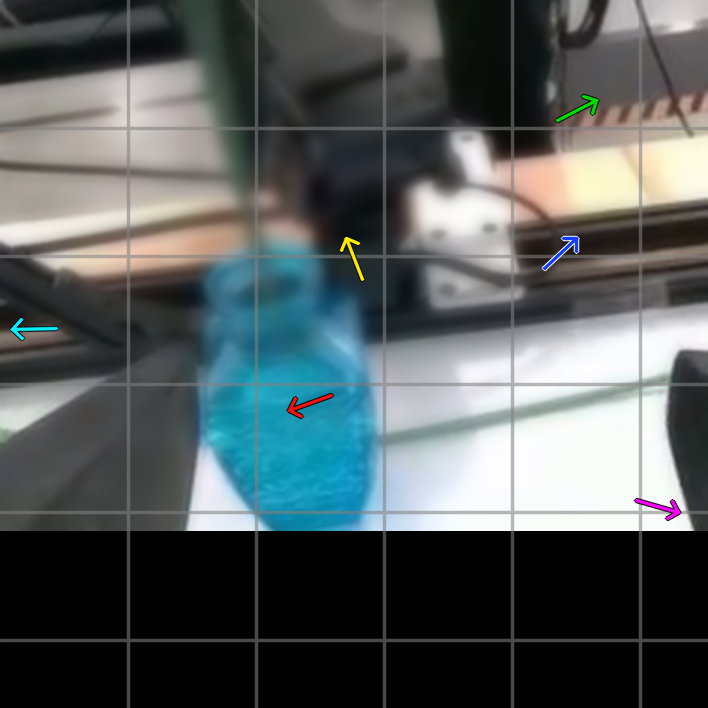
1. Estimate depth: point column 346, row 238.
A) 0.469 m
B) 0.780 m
A) 0.469 m
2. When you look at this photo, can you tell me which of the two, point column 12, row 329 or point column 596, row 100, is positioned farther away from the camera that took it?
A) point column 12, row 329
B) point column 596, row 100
B) point column 596, row 100
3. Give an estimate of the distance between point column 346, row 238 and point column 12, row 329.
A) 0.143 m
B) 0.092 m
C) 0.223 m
C) 0.223 m
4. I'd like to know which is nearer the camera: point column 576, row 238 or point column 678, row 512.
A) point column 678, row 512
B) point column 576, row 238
A) point column 678, row 512
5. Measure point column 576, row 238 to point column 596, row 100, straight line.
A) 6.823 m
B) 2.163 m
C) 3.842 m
B) 2.163 m
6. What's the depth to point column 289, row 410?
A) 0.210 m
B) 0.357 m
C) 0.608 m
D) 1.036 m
B) 0.357 m
